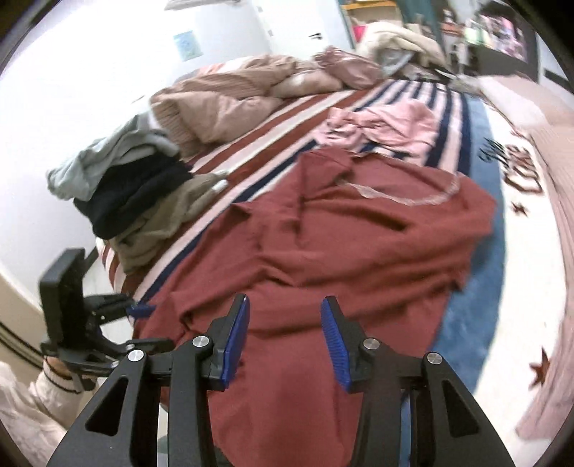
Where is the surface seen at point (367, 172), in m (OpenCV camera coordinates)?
(0.144, -0.122, 0.335)

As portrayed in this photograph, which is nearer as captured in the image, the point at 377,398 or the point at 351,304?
the point at 377,398

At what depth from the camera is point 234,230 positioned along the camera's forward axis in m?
0.321

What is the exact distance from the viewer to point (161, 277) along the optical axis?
1.058 ft

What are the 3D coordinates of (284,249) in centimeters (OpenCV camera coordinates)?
(0.3, 0.5, 24.4)

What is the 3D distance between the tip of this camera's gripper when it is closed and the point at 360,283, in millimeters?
99

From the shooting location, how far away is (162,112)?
0.509 m

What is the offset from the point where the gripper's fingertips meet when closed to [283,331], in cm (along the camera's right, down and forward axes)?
(0.1, 3.9, 5.5)

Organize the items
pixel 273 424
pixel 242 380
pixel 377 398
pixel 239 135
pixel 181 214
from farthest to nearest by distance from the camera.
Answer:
pixel 239 135 → pixel 181 214 → pixel 242 380 → pixel 273 424 → pixel 377 398

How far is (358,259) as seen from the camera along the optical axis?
0.198m

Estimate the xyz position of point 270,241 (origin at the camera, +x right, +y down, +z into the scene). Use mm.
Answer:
(-13, -4, 255)

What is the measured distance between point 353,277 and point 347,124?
390 mm

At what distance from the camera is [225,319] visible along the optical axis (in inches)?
3.78

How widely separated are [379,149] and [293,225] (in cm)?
27.7

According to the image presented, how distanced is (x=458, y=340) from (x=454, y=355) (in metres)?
0.014

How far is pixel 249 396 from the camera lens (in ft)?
0.510

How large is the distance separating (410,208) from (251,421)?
0.295 m

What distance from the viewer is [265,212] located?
0.285 meters

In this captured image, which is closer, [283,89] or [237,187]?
[237,187]

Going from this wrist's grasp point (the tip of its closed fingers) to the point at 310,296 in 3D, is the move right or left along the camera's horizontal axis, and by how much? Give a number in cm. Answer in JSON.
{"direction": "right", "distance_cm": 2.5}

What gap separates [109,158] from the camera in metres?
0.268

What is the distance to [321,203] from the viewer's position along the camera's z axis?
301 millimetres

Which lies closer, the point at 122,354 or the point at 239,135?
the point at 122,354

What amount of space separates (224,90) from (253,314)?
751mm

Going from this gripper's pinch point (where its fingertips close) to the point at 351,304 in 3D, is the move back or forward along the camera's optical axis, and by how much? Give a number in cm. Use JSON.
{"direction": "forward", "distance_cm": 6.2}

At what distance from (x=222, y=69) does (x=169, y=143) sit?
84.7 centimetres

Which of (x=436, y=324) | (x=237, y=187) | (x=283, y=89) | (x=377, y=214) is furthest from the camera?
(x=283, y=89)
